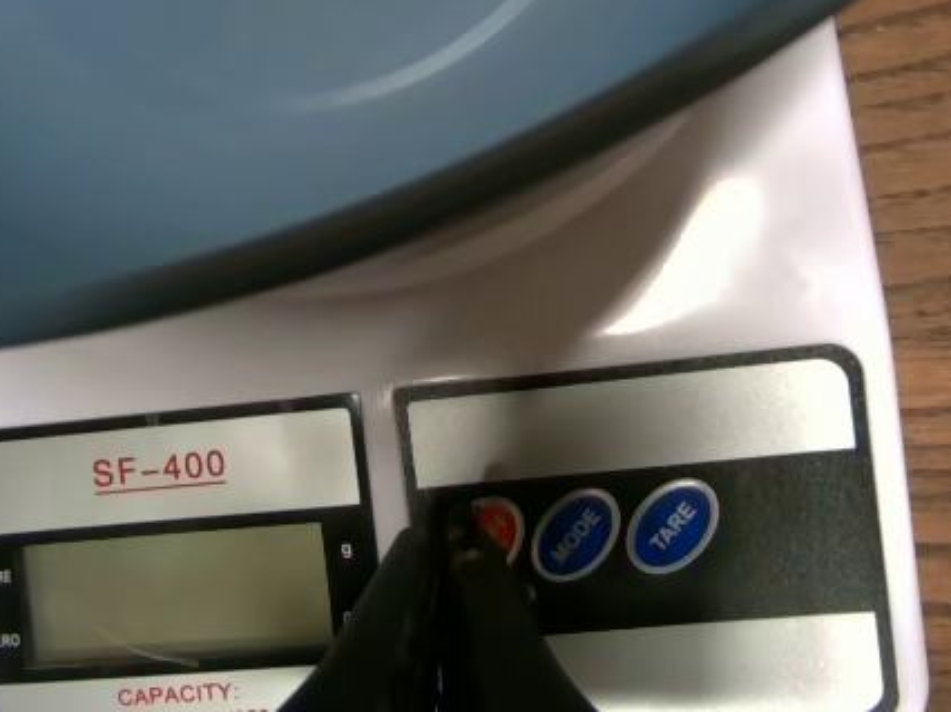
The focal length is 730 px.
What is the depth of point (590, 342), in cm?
10.9
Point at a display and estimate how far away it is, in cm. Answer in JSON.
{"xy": [177, 599], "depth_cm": 11.5}
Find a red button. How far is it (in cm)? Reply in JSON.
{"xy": [496, 512], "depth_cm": 10.9}
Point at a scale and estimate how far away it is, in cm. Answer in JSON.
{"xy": [594, 367], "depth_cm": 10.8}
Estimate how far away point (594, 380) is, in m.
0.108
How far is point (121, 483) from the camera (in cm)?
11.6
